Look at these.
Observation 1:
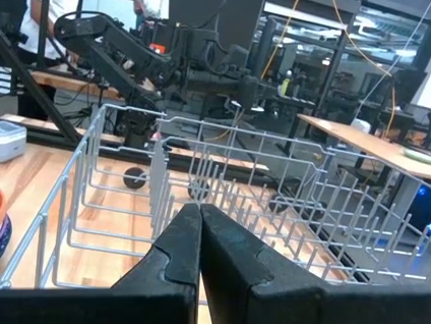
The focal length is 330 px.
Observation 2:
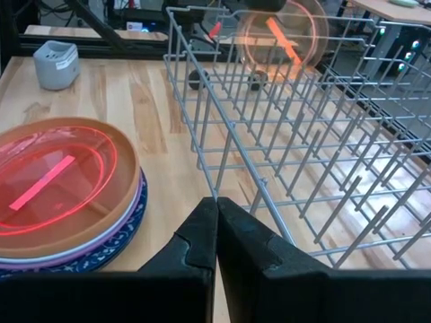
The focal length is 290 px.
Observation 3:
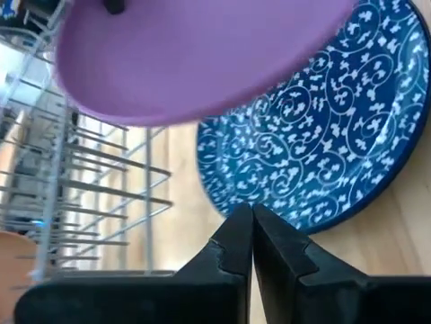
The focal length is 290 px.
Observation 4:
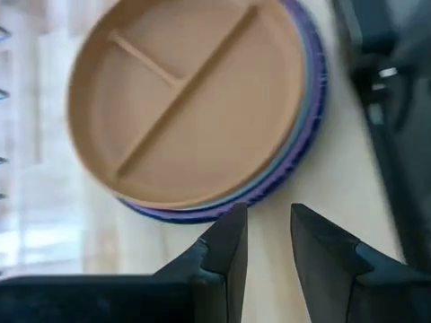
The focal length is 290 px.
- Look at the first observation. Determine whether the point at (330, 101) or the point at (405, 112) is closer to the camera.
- The point at (405, 112).
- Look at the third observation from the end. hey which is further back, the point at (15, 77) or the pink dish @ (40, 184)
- The point at (15, 77).
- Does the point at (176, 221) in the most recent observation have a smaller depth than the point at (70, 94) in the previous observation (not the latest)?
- No.
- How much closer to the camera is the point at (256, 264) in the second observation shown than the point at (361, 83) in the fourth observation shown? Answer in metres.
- 0.15 m.
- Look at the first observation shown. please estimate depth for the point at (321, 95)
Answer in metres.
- 4.58 m.
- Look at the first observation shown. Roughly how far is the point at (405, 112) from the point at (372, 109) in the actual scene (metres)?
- 0.37 m.
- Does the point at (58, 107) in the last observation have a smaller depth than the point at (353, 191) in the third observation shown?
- No.
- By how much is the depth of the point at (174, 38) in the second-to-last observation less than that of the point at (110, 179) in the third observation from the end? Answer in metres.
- 0.10 m.
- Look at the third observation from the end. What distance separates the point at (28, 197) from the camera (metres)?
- 0.28 m.
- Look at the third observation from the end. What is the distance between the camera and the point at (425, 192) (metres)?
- 0.47 m.
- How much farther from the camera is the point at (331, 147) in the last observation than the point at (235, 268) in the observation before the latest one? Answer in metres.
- 0.16 m.
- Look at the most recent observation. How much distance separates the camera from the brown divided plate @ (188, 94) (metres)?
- 0.22 m.
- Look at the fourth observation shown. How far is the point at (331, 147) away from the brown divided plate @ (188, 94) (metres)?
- 0.12 m.
